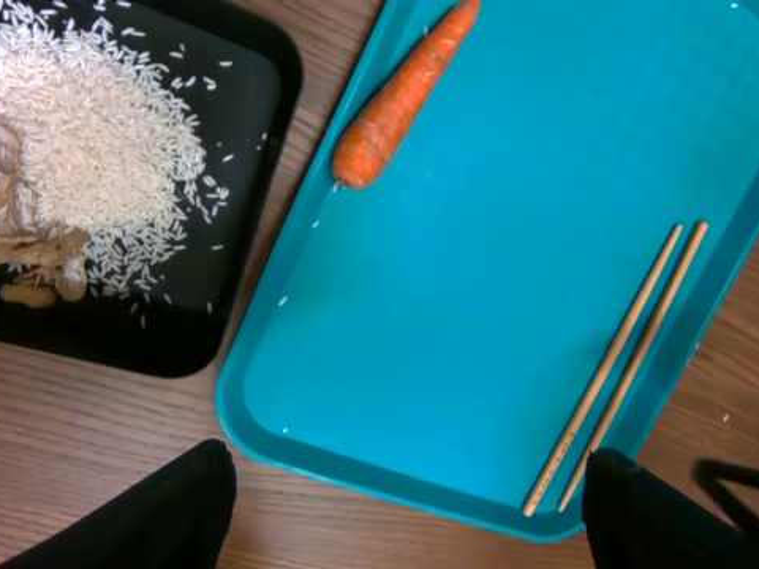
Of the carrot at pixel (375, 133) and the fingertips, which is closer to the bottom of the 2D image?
the fingertips
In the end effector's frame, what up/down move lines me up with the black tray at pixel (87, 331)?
down 74 millimeters
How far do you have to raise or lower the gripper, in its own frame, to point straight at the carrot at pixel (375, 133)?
up 24 millimeters
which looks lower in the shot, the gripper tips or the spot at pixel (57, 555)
the spot at pixel (57, 555)
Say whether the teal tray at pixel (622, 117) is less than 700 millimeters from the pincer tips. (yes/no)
yes
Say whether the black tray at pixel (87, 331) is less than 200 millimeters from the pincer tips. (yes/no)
no
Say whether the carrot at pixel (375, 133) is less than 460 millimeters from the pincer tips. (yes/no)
yes
